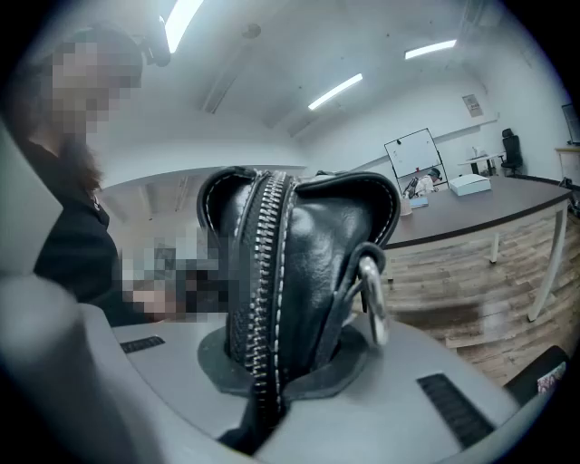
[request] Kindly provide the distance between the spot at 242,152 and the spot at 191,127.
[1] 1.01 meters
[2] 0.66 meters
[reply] 1
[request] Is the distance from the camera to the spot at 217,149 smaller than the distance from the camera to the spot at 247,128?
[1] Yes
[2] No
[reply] 1
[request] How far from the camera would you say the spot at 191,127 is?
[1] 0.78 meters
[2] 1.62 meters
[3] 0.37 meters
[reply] 2
